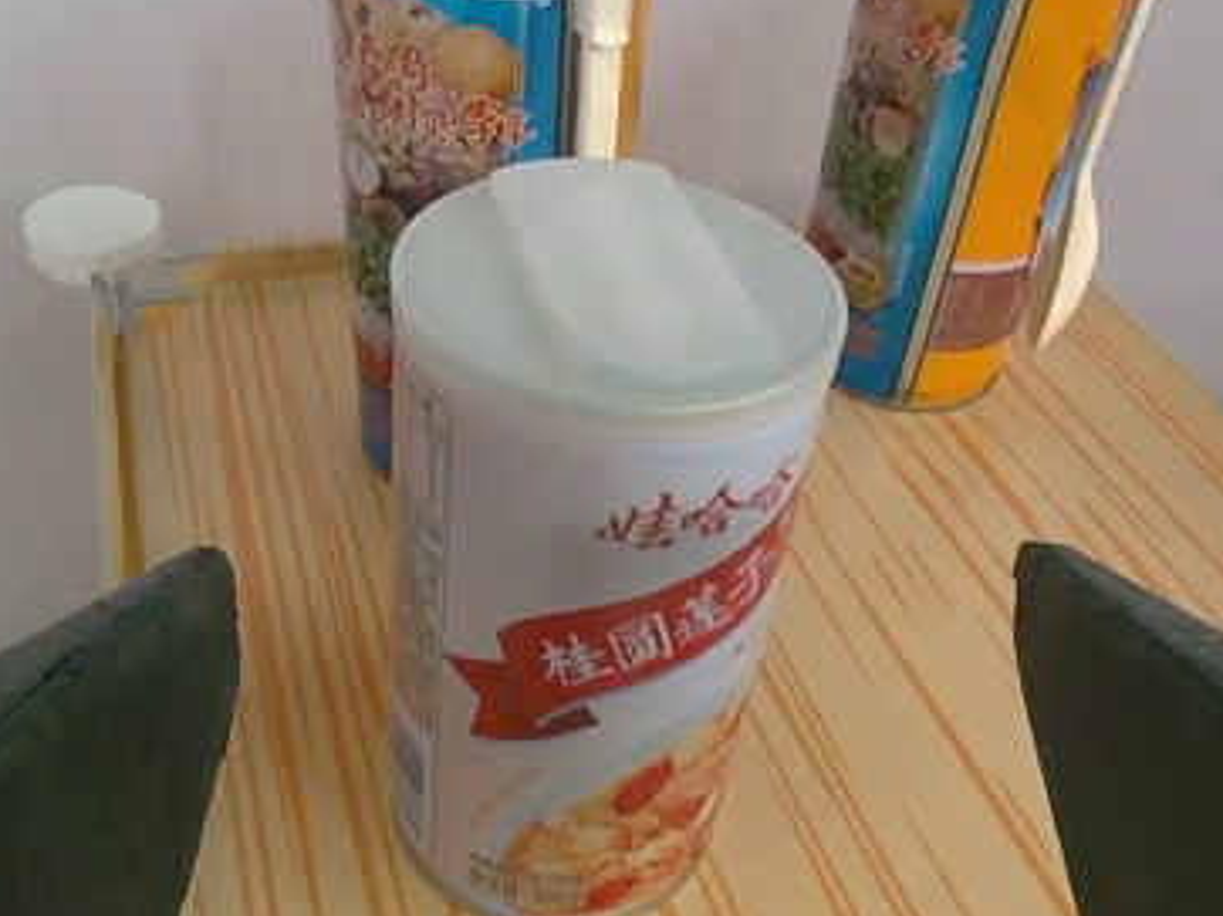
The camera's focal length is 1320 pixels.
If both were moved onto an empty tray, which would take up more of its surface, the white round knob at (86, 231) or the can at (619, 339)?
the can
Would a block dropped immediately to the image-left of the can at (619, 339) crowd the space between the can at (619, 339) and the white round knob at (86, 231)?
yes
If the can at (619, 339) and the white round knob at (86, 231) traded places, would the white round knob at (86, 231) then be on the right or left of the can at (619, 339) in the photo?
right
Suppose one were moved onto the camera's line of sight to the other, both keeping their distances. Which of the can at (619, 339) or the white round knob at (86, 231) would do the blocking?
the can
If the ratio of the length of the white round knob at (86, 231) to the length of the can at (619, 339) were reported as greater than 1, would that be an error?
yes
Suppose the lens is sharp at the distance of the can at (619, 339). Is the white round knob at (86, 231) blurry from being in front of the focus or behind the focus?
behind the focus
